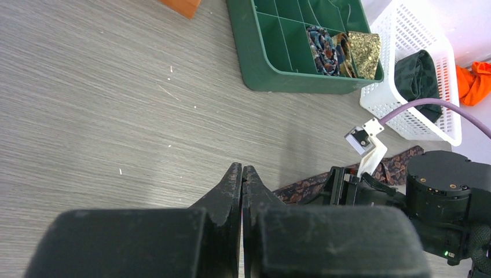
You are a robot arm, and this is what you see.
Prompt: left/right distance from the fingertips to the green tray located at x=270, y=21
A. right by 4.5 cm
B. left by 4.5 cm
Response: A.

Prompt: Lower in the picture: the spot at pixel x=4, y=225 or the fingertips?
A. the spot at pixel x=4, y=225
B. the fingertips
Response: A.

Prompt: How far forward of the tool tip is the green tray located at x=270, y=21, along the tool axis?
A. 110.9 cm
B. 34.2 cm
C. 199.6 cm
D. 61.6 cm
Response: B.

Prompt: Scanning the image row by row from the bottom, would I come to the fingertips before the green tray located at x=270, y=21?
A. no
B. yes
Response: B.

